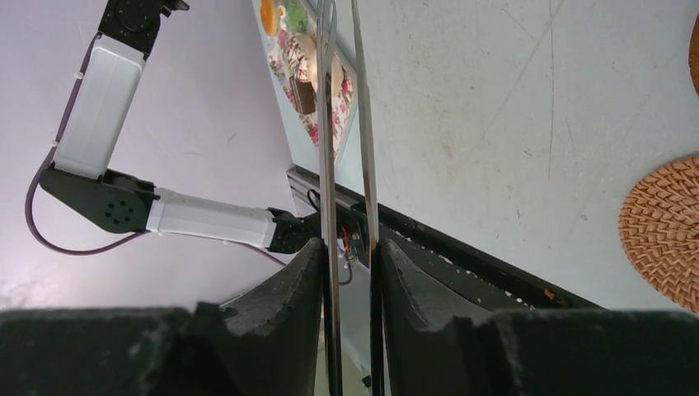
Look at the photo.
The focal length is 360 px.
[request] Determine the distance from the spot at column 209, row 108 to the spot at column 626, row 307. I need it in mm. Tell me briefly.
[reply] approx 838 mm
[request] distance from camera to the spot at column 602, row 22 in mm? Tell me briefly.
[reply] The spot at column 602, row 22 sits about 207 mm away.
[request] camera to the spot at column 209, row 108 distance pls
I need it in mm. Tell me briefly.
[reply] 831 mm, roughly.
